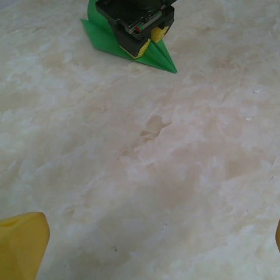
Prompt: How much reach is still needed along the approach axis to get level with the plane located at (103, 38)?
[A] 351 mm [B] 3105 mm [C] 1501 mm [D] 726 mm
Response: A

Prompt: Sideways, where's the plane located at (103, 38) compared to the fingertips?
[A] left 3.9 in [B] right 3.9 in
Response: A

